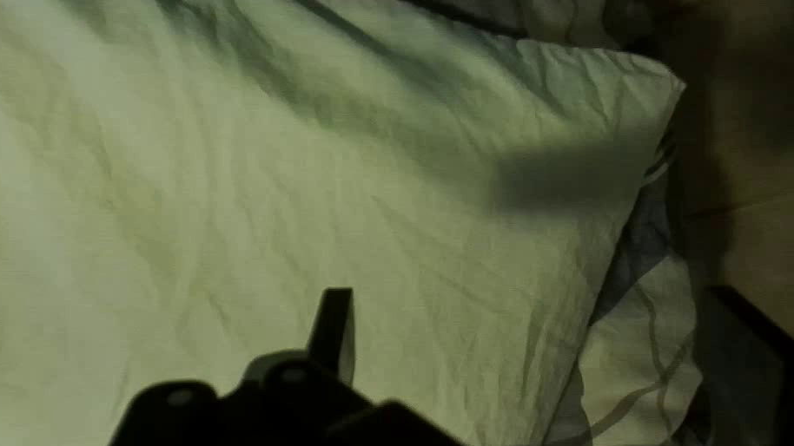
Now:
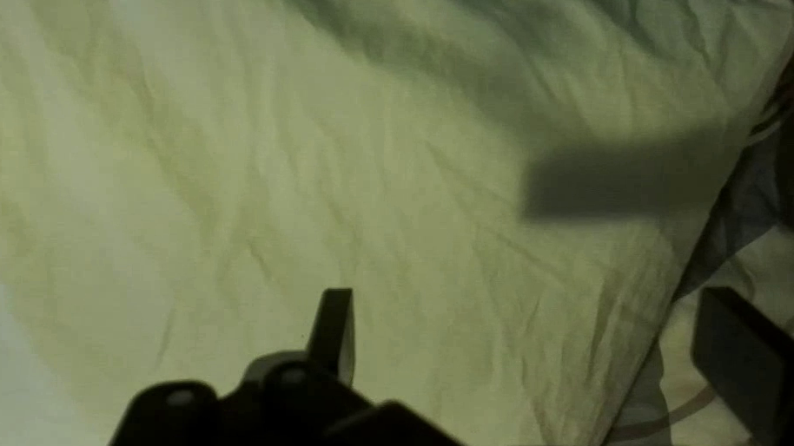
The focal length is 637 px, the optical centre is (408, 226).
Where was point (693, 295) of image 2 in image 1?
[605, 319]
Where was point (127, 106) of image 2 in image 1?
[85, 169]
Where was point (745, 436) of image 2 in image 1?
[656, 443]
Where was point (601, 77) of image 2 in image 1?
[521, 137]
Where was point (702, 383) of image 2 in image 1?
[618, 398]
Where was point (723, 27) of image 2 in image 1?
[616, 93]
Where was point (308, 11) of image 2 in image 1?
[263, 82]
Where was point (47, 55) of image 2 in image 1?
[3, 122]
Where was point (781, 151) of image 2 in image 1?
[669, 189]
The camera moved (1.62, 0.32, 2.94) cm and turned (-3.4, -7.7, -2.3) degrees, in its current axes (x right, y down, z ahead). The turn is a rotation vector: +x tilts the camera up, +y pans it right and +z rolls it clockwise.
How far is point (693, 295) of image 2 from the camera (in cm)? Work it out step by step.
Same point in image 1: (605, 319)
Lens distortion: small
With the camera's turn undone = (605, 319) rotated by (3.4, 7.7, 2.3) degrees = (698, 294)
Shift in x = 698 - 693 = 5 px, too small to triangulate
Depth ≈ 34.5 cm
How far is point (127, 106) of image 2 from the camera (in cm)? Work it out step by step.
Same point in image 1: (85, 169)
Lens distortion: small
With the camera's turn undone = (85, 169) rotated by (3.4, 7.7, 2.3) degrees = (187, 124)
Shift in x = 187 - 127 = 60 px
Pixels from centre = 187 - 408 = -221 px
Depth = (focal length × move right - pixels from centre × move ahead) / shift = (637 × 1.62 - (-221) × 2.94) / 60 = (1031.94 - (-649.74)) / 60 = 1681.68 / 60 = 28.0 cm
